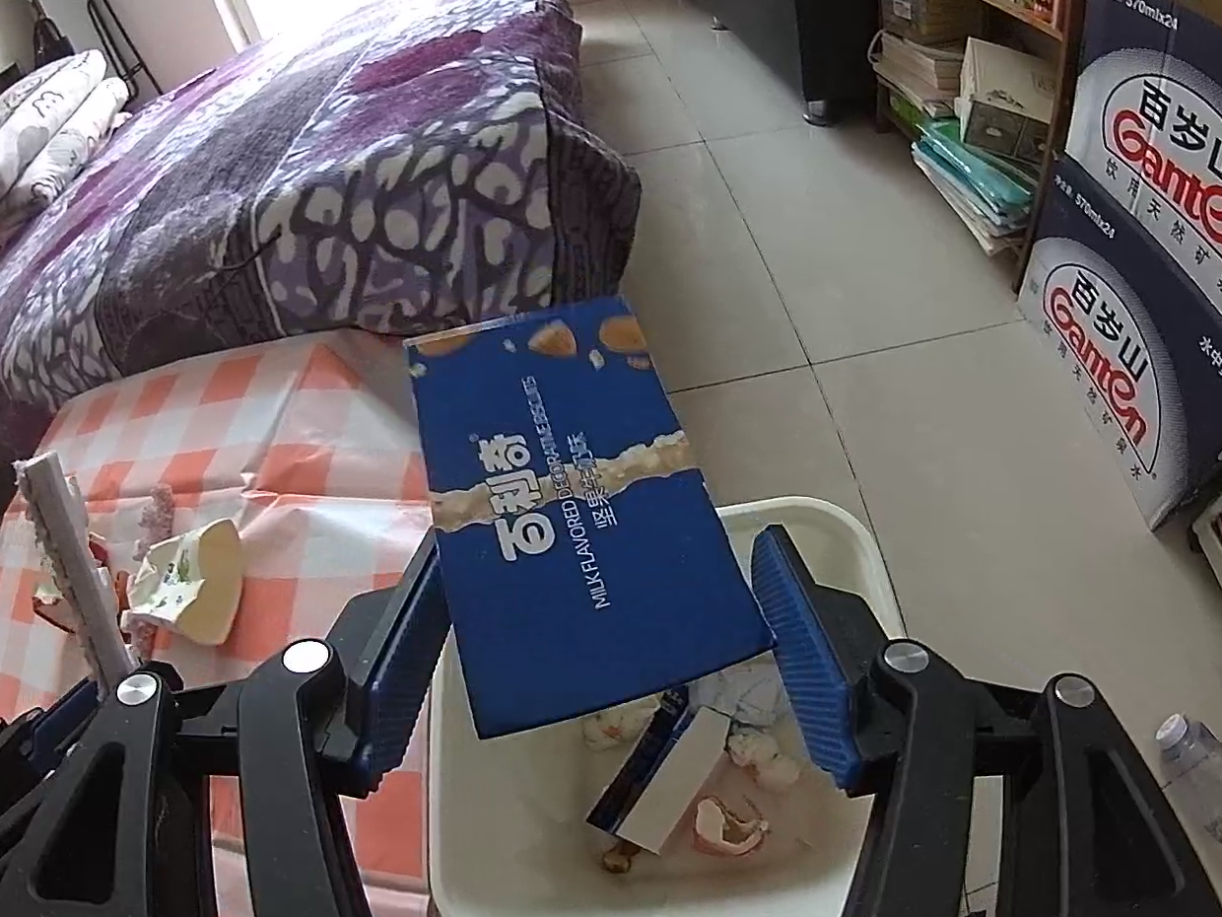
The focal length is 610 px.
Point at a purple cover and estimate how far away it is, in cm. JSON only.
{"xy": [264, 190], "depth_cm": 49.8}
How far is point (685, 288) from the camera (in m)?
0.817
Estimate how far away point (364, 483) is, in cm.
38.0
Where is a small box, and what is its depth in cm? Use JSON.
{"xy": [658, 772], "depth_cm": 41.0}
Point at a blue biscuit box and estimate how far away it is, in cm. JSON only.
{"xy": [570, 496], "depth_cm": 11.0}
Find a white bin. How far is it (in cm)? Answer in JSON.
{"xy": [451, 831], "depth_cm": 22.0}
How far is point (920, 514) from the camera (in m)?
0.543
